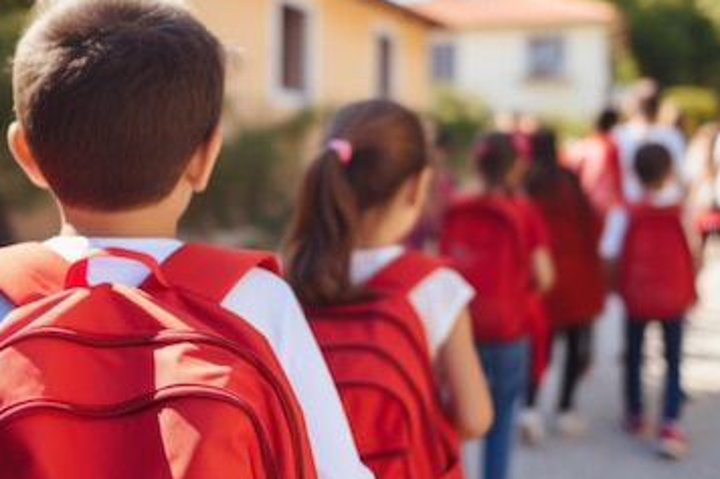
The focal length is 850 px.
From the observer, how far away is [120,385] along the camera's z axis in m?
1.13

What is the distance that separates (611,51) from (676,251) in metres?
29.7

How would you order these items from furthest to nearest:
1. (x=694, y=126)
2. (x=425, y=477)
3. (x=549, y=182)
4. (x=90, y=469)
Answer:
1. (x=694, y=126)
2. (x=549, y=182)
3. (x=425, y=477)
4. (x=90, y=469)

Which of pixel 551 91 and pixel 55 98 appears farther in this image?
pixel 551 91

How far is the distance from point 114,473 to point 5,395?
0.58 feet

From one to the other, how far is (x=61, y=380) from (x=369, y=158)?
1.34 metres

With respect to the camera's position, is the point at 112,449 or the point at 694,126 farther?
the point at 694,126

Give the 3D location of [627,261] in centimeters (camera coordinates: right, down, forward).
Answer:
(140, 11, 447)

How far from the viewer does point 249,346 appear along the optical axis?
1220mm

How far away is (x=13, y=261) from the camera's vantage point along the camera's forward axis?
1.32 m

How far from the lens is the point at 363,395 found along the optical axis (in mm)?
1948

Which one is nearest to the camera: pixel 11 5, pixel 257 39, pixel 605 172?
pixel 605 172

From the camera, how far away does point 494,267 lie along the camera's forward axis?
338 cm

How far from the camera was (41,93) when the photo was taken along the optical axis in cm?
130

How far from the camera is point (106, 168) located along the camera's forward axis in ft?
4.31

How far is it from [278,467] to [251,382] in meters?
0.13

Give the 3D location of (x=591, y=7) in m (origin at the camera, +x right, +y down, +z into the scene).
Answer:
(8.49, -8.53, 30.64)

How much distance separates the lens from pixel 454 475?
2188 millimetres

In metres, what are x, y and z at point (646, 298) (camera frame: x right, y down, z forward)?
(1.46, 0.29, 4.37)

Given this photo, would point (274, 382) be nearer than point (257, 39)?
Yes

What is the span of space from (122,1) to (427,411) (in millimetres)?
1215

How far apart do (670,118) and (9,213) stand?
18.2 feet

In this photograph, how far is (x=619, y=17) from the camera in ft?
102
